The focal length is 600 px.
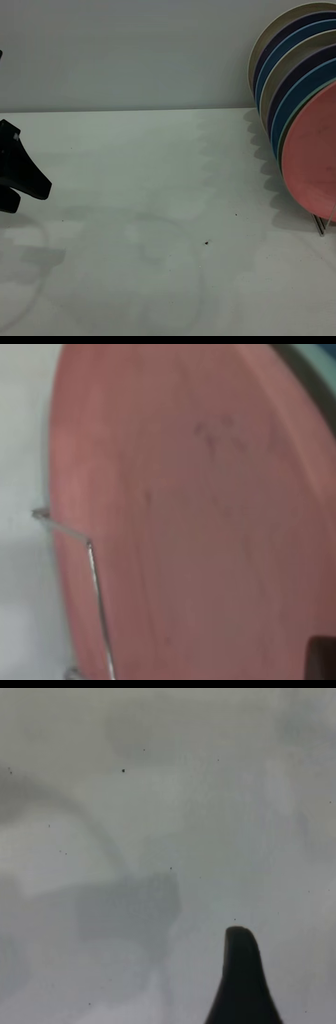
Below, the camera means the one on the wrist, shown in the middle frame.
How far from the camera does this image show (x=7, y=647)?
0.305 m

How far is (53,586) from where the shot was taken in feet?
1.031

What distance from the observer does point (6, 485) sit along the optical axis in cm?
30.8

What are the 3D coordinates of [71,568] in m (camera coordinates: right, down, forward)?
(-0.049, 0.028, 0.304)

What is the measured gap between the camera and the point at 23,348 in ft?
1.031

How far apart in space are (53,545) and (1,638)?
0.177 ft

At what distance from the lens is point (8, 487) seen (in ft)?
1.013

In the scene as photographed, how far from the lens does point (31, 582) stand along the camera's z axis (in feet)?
1.019

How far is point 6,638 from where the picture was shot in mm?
305

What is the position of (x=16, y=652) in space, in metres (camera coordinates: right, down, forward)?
(-0.077, 0.072, 0.307)

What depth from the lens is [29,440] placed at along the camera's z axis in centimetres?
31.3

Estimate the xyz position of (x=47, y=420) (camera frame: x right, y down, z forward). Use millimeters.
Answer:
(-63, -47, 317)

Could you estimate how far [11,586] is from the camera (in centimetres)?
30.7
